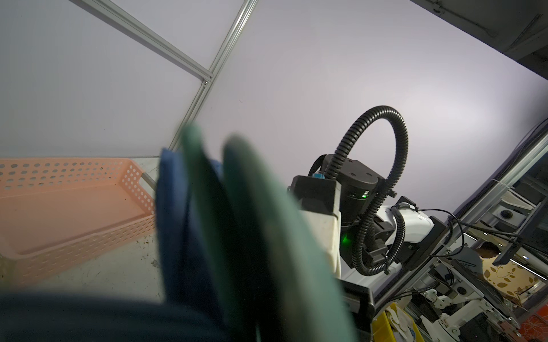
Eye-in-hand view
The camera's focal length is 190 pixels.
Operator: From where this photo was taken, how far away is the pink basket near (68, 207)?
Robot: 42.5 cm
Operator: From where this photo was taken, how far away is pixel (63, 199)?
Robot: 43.3 cm
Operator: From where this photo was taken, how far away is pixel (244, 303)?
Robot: 6.1 cm
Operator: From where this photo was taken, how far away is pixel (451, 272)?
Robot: 72.4 cm
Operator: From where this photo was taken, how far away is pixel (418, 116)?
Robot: 63.3 cm
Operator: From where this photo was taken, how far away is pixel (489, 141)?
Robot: 58.7 cm
